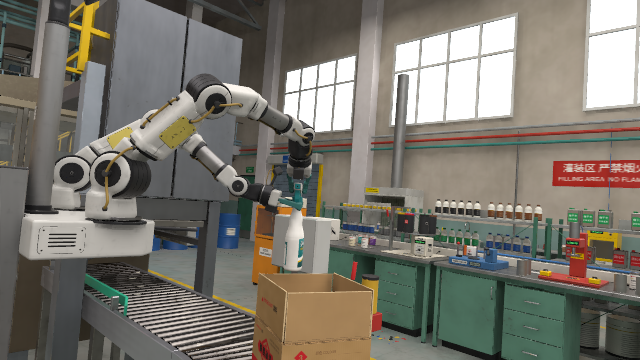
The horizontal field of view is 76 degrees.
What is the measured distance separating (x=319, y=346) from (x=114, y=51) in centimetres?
180.7

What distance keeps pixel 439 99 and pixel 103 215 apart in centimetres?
894.0

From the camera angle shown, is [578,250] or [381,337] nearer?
[578,250]

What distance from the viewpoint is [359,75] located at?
10.406 meters

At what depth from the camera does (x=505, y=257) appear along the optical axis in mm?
4417

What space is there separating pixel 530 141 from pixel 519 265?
4546mm

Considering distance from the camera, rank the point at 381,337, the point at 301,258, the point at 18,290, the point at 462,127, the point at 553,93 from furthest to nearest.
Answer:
the point at 462,127 > the point at 553,93 > the point at 381,337 > the point at 18,290 > the point at 301,258

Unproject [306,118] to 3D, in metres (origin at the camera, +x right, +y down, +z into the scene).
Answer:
(-0.392, -1.784, 12.004)

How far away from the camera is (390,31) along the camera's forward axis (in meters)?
10.178

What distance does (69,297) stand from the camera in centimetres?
200.7

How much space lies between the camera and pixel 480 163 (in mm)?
8316

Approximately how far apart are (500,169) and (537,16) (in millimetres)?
2951

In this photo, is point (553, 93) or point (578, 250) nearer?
point (578, 250)

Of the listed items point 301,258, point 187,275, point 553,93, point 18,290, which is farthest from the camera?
point 553,93

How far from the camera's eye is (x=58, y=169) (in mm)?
1149

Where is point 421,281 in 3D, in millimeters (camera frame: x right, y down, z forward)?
(1116, 1116, 4549)

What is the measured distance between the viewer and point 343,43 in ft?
36.906

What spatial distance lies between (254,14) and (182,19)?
510.79 inches

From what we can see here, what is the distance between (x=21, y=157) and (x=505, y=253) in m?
4.765

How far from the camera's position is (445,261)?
4386mm

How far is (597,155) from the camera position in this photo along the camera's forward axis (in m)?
6.939

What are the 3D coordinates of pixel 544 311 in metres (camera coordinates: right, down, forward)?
(1.935, 1.134, 3.567)

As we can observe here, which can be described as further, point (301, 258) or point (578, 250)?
point (578, 250)
